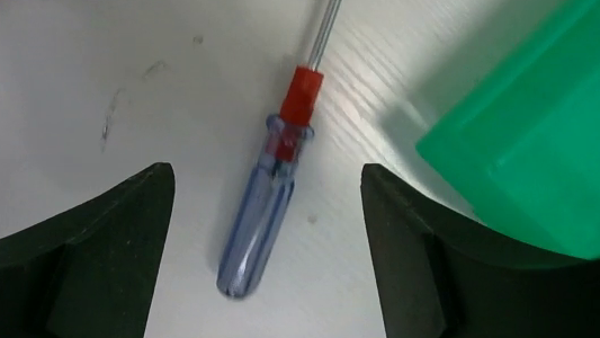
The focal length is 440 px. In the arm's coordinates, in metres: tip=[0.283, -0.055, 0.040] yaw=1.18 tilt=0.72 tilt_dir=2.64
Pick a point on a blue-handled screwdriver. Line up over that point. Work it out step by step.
Blue-handled screwdriver: pixel (271, 185)
Where the gripper would land: (262, 152)
Offset right in the image ≈ 0.004 m
Offset up in the image ≈ -0.012 m
Image right, in the arm's axes = (cos(yaw), sin(yaw)) = (cos(1.18), sin(1.18)) = (0.381, 0.925)
Image up, in the arm's axes = (-sin(yaw), cos(yaw)) = (-0.925, 0.381)
Move = offset right · image right + offset up · image up = 0.004 · (0.381, 0.925) + (-0.012) · (-0.925, 0.381) = (0.013, -0.001) m
Goal = tip + move = (0.283, -0.055) + (0.013, -0.001) = (0.296, -0.056) m
Distance to move = √(0.013² + (-0.001)²) = 0.013 m
Lined up before the move (within 0.02 m)? 0.013 < 0.02, so yes
